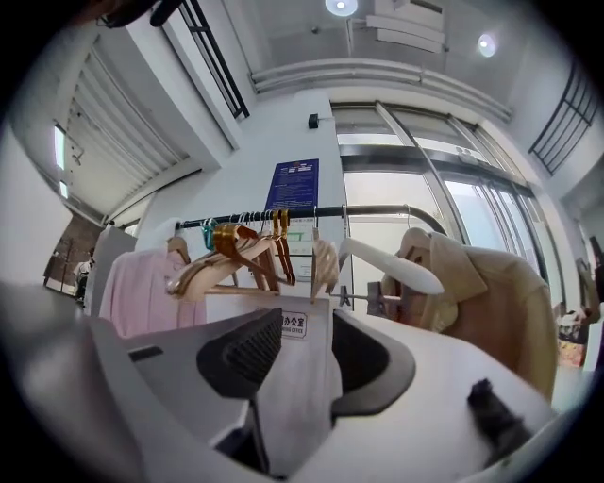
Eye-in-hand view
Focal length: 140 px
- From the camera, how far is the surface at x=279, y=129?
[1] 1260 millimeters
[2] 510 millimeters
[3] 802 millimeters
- 1
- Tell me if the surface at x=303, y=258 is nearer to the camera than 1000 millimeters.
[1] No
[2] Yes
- 2
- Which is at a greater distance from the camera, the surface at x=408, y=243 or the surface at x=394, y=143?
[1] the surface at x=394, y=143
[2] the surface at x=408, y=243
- 1
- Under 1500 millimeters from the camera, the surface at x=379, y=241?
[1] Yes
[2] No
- 1
